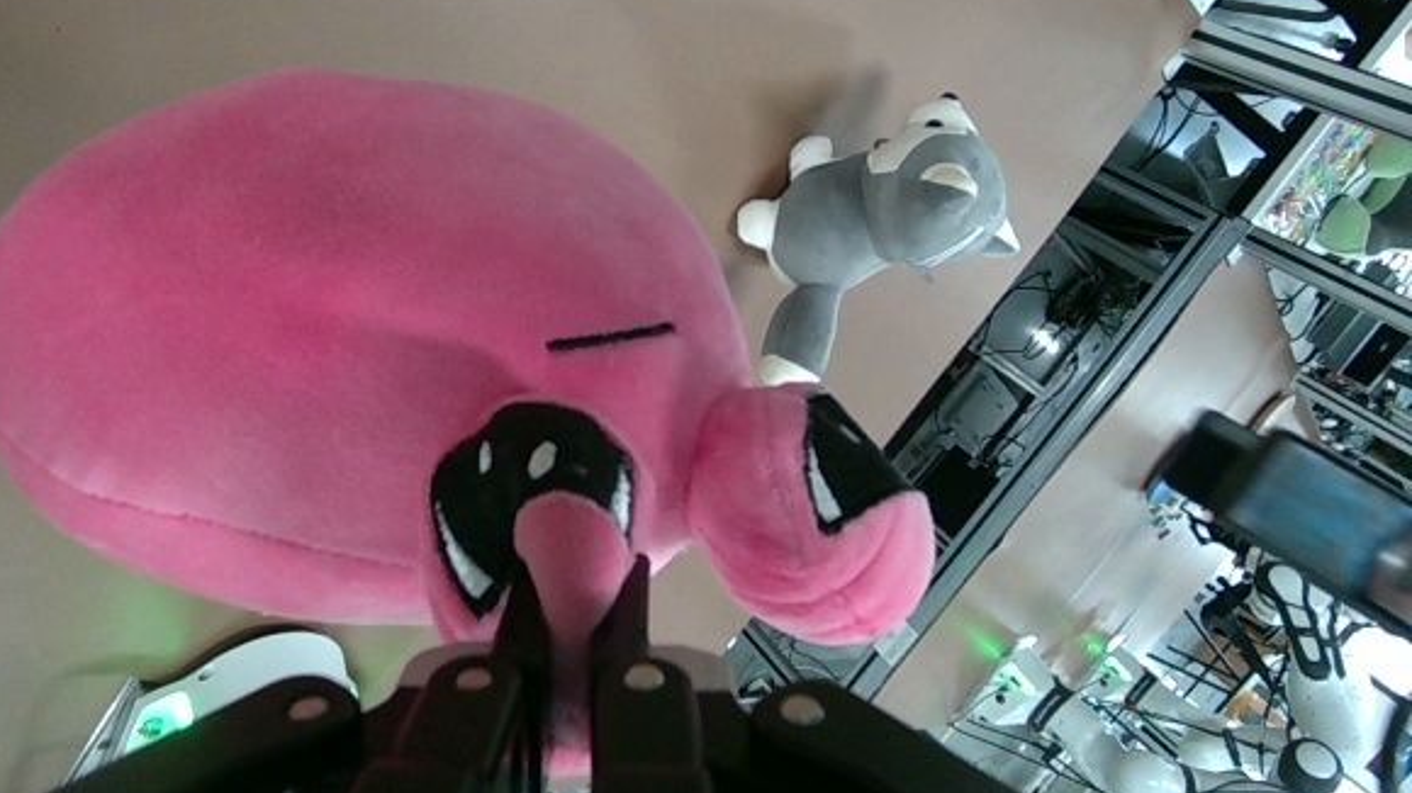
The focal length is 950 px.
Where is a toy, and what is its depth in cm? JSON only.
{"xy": [317, 324], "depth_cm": 18.7}
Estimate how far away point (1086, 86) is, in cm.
99.5
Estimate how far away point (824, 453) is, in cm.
18.6
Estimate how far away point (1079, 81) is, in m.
0.980
